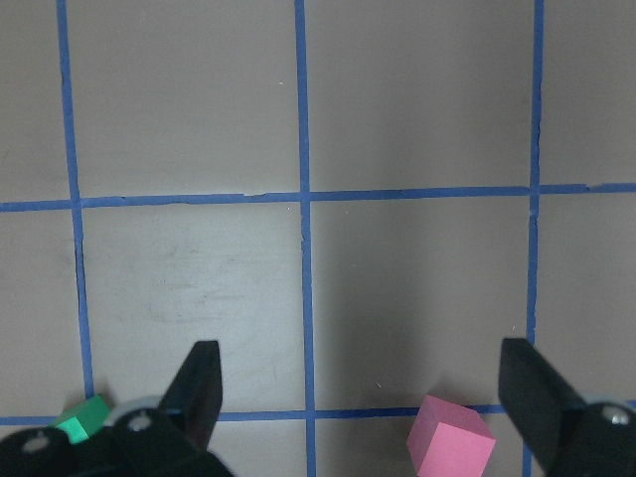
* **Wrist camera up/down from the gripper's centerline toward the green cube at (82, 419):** Down
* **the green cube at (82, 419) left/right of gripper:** Left
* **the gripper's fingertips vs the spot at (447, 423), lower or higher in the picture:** Higher
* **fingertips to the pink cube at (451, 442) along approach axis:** 249 millimeters
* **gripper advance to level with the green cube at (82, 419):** 257 millimeters
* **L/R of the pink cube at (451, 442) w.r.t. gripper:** Right
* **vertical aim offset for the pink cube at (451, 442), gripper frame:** Down 213 millimeters
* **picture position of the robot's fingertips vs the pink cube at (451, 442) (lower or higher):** Higher
